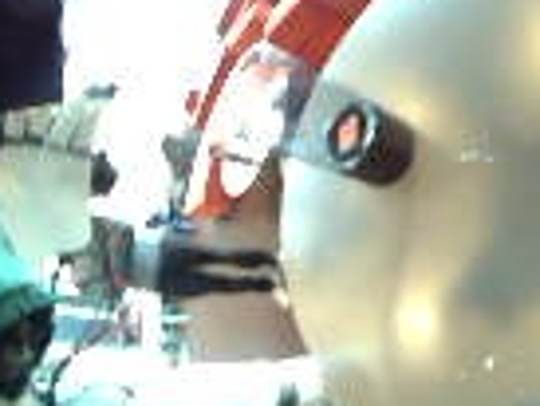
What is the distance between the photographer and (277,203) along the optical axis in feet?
8.06

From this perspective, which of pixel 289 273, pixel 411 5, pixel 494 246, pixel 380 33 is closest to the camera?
pixel 494 246

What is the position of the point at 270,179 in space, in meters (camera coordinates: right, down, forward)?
(-0.005, -0.208, 2.668)

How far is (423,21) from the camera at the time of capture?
419mm

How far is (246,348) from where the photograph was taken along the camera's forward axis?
258.8cm

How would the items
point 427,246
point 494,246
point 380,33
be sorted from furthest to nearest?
point 380,33 > point 427,246 > point 494,246

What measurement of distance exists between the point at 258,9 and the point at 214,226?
8.515 ft

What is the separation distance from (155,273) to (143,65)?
441.4cm

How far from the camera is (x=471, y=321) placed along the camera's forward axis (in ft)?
0.89

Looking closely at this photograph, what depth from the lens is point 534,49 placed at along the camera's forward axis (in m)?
0.24

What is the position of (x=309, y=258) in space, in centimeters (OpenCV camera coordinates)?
(7.6, 11.1, 59.1)

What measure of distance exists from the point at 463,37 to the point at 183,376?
0.72 m

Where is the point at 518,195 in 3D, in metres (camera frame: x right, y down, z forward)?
(0.265, -0.008, 0.244)

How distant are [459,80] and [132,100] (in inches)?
216.59

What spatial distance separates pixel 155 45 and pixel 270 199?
3922 mm

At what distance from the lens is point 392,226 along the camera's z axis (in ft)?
1.34

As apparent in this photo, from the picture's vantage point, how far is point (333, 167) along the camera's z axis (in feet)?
1.27

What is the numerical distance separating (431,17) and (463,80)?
16.6 cm

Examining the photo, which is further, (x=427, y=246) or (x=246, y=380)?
(x=246, y=380)

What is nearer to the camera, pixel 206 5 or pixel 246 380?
pixel 246 380

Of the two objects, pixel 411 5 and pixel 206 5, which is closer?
pixel 411 5

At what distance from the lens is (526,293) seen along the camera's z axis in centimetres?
21.9

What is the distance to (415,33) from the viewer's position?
1.412ft
